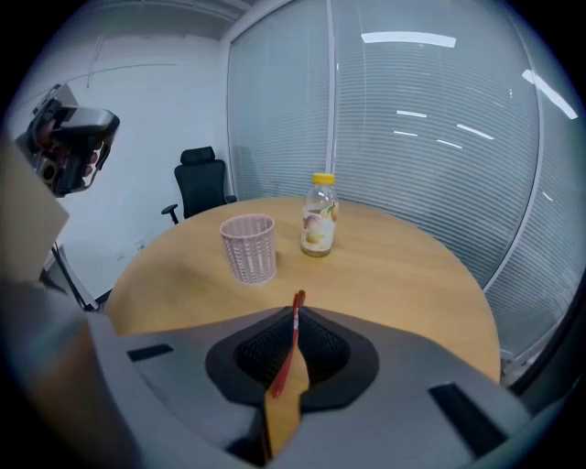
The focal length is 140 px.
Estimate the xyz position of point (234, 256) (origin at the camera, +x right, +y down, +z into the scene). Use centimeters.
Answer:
(-9.0, 2.8, 19.8)

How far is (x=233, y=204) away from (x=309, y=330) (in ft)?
2.276

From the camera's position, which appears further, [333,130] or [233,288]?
[333,130]

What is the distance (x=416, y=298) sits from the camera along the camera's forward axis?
0.198m

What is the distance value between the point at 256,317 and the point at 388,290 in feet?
0.807

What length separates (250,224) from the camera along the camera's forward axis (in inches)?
10.06

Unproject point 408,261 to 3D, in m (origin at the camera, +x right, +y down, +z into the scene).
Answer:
(0.290, 0.061, 0.289)

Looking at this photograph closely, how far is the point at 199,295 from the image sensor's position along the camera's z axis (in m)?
0.200

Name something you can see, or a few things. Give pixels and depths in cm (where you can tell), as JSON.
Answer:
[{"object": "pink mesh cup", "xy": [249, 246]}, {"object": "thin red pen", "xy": [283, 376]}, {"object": "yellow cap", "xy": [323, 179], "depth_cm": 23.2}, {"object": "black office chair", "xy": [203, 179], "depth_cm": 116.7}]

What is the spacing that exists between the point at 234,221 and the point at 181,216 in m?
1.519

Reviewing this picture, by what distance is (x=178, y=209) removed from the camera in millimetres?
1193

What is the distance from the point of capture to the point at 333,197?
25.1cm

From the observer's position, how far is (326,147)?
0.682m

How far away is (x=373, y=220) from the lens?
507mm

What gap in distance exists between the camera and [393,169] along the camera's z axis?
1.746 ft

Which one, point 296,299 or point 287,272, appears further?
point 287,272

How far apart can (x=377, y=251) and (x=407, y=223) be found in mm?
336

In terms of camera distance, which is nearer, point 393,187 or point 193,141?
point 393,187
